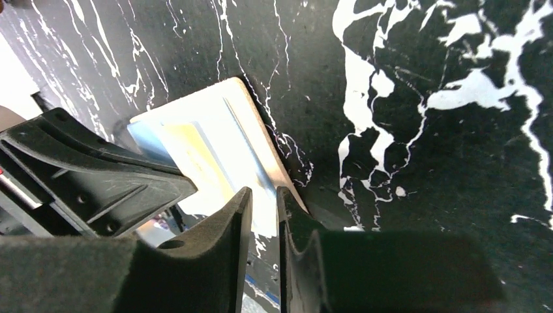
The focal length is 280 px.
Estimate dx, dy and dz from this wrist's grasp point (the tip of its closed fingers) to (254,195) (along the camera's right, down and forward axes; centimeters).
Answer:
(-0.6, 0.4, 2.0)

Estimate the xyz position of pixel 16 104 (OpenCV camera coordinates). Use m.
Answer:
(-0.477, -0.100, 0.513)

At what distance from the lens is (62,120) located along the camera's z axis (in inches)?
8.16

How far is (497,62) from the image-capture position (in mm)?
68

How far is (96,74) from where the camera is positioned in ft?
0.831

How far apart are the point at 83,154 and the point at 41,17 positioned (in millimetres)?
173

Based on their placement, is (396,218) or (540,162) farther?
(396,218)

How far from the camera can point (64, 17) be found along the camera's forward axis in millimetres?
228

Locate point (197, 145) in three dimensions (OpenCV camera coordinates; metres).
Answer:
(-0.049, -0.008, 0.175)

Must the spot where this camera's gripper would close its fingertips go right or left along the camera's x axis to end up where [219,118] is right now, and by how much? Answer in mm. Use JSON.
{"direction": "left", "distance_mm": 22}

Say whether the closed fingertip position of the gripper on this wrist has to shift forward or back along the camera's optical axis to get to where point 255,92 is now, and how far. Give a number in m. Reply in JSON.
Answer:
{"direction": "back", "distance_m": 0.019}

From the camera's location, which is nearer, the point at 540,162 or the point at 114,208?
the point at 540,162

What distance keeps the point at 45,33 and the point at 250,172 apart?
28.7 centimetres

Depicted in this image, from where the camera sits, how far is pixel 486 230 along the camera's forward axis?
95 millimetres

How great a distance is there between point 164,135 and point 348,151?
0.136 meters

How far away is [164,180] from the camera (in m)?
0.201

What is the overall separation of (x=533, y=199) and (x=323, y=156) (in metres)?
0.071

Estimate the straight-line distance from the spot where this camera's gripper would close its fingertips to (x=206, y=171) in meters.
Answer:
0.054

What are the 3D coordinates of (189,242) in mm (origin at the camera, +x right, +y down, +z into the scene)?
(-23, 22, 74)

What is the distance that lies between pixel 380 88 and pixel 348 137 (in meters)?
0.025

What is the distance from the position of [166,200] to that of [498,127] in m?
0.199

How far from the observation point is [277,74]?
116 millimetres

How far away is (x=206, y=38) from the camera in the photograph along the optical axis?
5.16 inches

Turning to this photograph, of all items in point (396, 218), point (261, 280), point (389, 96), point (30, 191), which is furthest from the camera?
point (261, 280)

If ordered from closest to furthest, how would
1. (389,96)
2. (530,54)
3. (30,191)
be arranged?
(530,54) < (389,96) < (30,191)

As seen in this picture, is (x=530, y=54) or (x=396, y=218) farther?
(x=396, y=218)

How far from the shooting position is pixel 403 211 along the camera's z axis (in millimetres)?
113
